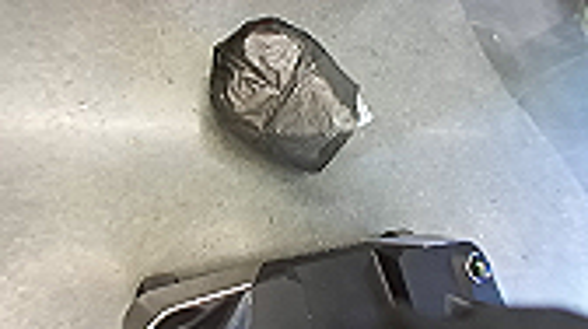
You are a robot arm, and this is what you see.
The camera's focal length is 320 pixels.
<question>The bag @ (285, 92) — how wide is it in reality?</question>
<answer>roughly 32.5 cm</answer>
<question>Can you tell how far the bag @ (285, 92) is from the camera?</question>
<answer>Approximately 66.7 cm.</answer>
